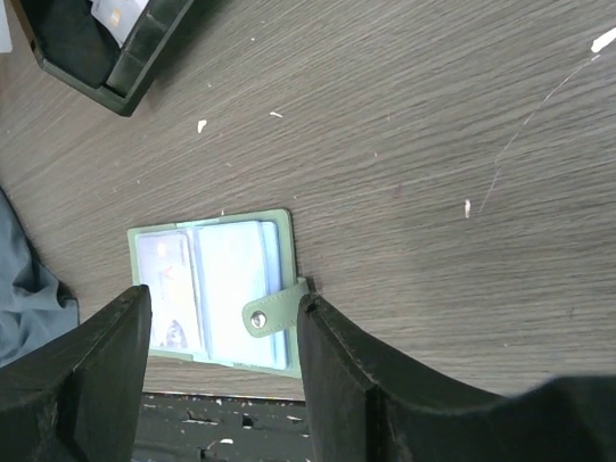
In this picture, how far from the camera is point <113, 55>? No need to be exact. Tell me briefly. The camera is 348 mm from point <113, 55>.
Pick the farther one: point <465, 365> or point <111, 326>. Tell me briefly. That would be point <465, 365>.
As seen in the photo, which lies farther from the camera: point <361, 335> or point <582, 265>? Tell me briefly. That would be point <582, 265>.
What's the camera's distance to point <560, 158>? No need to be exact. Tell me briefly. About 222 mm.
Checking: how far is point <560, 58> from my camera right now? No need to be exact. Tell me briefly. Looks like 220 mm.
